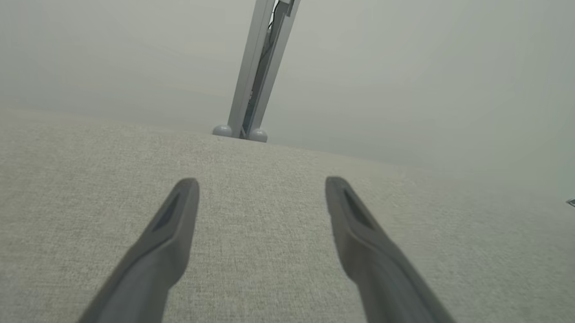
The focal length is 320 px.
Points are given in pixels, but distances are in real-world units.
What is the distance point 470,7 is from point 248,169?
571 mm

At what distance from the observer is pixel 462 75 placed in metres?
0.690

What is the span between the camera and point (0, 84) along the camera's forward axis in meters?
0.511

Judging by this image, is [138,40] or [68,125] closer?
[68,125]

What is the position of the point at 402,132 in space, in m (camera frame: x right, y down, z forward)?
(0.262, -0.066, 0.750)

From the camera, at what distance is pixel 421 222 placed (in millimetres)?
309

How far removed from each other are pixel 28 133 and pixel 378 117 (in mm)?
626

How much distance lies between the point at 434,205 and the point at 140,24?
0.511 meters

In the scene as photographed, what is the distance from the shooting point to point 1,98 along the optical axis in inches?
20.62

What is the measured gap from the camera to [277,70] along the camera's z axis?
0.617 m

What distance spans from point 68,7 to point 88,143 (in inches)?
13.81

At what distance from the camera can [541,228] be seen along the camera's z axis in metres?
0.393

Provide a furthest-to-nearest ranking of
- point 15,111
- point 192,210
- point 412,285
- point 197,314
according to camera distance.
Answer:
point 15,111 > point 197,314 > point 192,210 > point 412,285

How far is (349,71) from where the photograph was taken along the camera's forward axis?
2.105 ft

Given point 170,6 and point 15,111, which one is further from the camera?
point 170,6

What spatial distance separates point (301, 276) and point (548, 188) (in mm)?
1049

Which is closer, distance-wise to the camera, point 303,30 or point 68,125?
point 68,125

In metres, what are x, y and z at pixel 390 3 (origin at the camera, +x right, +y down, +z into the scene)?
(0.183, -0.284, 0.581)

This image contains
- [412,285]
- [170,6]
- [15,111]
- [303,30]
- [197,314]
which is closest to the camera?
[412,285]

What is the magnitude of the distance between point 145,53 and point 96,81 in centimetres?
10.5

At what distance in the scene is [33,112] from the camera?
0.291m

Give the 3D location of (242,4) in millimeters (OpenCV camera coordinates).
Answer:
(-77, -263, 529)

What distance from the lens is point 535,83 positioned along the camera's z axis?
0.729m
